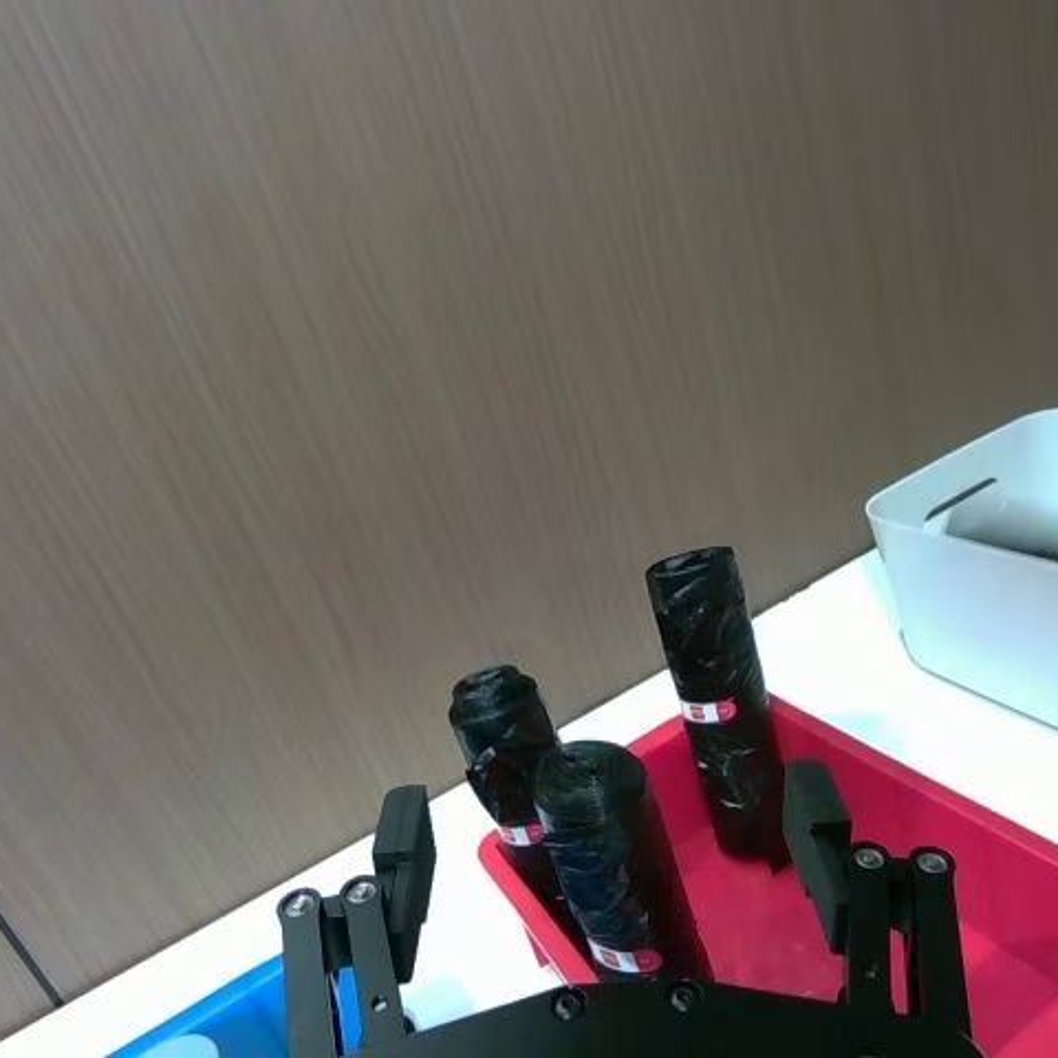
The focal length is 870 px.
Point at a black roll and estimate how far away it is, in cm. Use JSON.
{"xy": [605, 836], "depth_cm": 28.6}
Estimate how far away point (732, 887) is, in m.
0.45
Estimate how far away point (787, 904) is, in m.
0.42
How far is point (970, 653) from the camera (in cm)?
52.4
